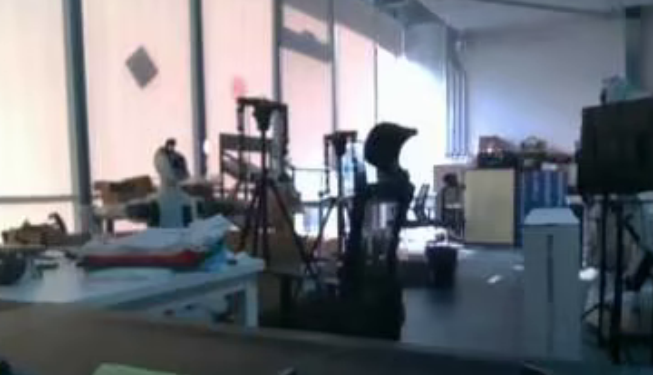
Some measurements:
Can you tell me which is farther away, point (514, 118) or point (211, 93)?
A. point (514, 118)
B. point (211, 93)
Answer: A
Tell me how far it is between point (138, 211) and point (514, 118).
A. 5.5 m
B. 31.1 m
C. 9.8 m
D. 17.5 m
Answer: A
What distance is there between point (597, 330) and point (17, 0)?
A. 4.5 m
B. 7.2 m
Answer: A
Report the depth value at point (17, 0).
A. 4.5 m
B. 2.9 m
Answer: A
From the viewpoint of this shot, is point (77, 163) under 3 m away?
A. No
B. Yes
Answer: A
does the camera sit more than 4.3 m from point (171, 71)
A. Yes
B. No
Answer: A
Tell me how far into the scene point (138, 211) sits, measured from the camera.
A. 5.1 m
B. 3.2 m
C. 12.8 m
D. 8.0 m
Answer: B
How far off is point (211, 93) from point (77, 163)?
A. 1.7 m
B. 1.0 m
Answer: A
